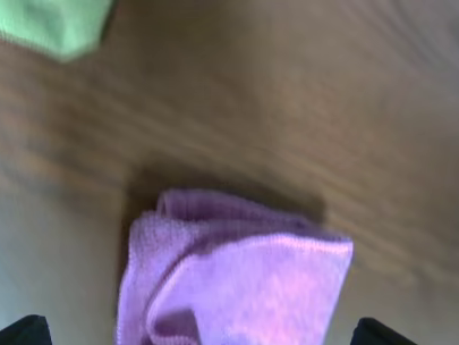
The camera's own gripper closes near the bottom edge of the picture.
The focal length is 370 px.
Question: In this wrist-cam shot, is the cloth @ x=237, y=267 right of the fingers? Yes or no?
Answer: yes

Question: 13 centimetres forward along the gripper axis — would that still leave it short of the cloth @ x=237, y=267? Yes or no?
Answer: no

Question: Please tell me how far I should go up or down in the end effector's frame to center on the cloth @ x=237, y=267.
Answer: down: 5.4 centimetres

